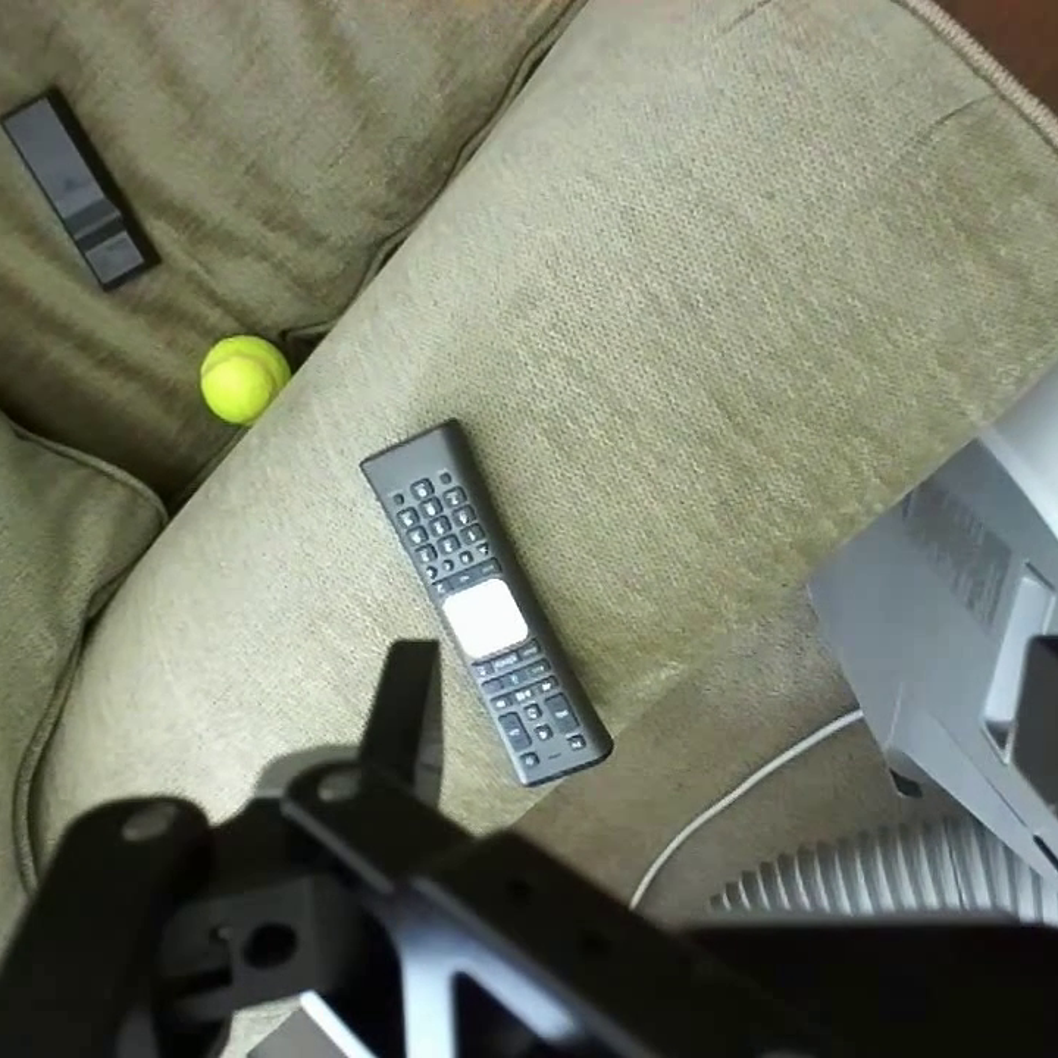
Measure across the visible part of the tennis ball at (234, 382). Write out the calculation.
Real size ≈ 5.9 cm
Opposite edges: (212, 409), (268, 343)
Size in the image = sqrt((268 - 212)^2 + (409 - 343)^2) = 87 px
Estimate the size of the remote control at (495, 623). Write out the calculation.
Real size ≈ 18.2 cm
Opposite edges: (407, 440), (568, 773)
Size in the image = sqrt((568 - 407)^2 + (773 - 440)^2) = 370 px
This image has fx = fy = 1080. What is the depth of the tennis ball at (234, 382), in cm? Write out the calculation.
Distance from the camera = focal length * real size / size in the image = 1080 * 5.9 / 87 = 73.2 cm
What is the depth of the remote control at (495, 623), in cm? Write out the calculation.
Distance from the camera = focal length * real size / size in the image = 1080 * 18.2 / 370 = 53.1 cm
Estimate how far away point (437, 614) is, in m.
0.552
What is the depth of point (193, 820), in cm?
10.9
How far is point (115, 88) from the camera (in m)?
0.692
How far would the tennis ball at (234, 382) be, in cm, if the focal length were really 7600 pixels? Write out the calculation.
Distance from the camera = focal length * real size / size in the image = 7600 * 5.9 / 87 = 515.4 cm
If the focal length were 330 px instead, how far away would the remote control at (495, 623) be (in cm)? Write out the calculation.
Distance from the camera = focal length * real size / size in the image = 330 * 18.2 / 370 = 16.2 cm
